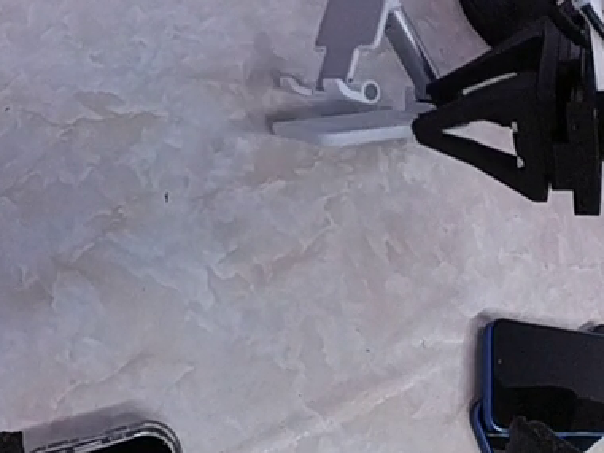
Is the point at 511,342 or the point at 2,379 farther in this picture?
the point at 511,342

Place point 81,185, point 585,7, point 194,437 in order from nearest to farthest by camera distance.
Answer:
point 585,7 → point 194,437 → point 81,185

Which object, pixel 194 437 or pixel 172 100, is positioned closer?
pixel 194 437

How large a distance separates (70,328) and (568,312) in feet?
1.064

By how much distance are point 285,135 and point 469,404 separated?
0.196 metres

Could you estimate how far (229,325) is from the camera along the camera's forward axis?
0.923 feet

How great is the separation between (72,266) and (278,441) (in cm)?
13.5

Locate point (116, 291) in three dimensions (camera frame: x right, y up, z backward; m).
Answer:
(-0.091, -0.033, -0.266)

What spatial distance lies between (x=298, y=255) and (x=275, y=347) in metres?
0.053

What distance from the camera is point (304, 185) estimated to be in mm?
327

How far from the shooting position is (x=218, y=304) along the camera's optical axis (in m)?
0.283

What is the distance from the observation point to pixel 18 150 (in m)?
0.270

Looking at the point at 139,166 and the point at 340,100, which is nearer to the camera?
the point at 139,166

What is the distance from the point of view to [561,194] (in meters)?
0.412

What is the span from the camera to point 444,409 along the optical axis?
0.309 metres

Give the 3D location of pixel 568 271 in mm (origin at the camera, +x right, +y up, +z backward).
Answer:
(197, -35, -385)

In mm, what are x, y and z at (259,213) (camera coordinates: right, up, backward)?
(-23, 7, -310)

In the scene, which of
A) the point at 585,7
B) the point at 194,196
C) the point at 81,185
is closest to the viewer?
the point at 585,7

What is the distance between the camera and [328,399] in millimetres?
286

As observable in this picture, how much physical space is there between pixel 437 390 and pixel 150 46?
267 millimetres

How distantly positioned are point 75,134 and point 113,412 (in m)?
0.148

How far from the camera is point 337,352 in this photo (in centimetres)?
29.8

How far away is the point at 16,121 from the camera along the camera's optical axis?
275mm
